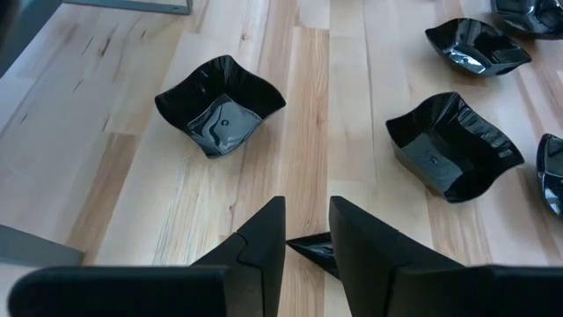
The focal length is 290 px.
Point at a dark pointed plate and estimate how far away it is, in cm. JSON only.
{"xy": [454, 150], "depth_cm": 26.4}
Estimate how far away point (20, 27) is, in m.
0.141
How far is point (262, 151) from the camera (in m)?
0.260
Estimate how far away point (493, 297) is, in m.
0.036
